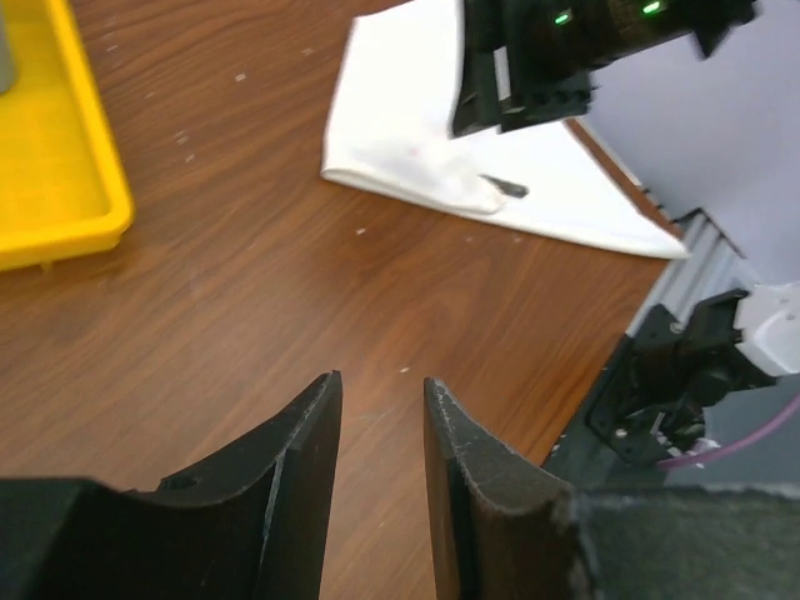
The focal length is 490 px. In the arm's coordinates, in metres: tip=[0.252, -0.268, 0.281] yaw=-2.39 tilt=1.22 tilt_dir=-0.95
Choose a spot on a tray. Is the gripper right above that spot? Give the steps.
Tray: at (65, 194)
Going straight down, the gripper lands at: (278, 446)
Gap right in the picture ≈ -0.185 m
Gap up in the picture ≈ 0.186 m
Picture right, in the arm's axes = (cos(yaw), sin(yaw)) = (cos(-2.39), sin(-2.39)) = (-0.731, -0.683)
Picture up, in the arm's axes = (-sin(yaw), cos(yaw)) = (0.683, -0.731)
Move = gap right · picture right + gap up · picture up = -0.185 · (-0.731, -0.683) + 0.186 · (0.683, -0.731) = (0.262, -0.010) m
Target = tip + move = (0.252, -0.268) + (0.262, -0.010) = (0.514, -0.278) m
Distance to move = √(0.262² + (-0.010)²) = 0.262 m
Lined up (within 0.02 m)? 0.262 ≥ 0.02, so no
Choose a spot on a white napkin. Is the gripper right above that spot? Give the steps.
White napkin: at (388, 144)
Going straight down, the gripper lands at: (278, 446)
Gap right in the picture ≈ 0.084 m
Gap up in the picture ≈ 0.310 m
Picture right, in the arm's axes = (cos(yaw), sin(yaw)) = (cos(-2.39), sin(-2.39)) = (-0.731, -0.683)
Picture up, in the arm's axes = (-sin(yaw), cos(yaw)) = (0.683, -0.731)
Move = gap right · picture right + gap up · picture up = 0.084 · (-0.731, -0.683) + 0.310 · (0.683, -0.731) = (0.150, -0.284) m
Target = tip + move = (0.252, -0.268) + (0.150, -0.284) = (0.402, -0.552) m
Distance to move = √(0.150² + (-0.284)²) = 0.321 m
Lined up (within 0.02 m)? 0.321 ≥ 0.02, so no
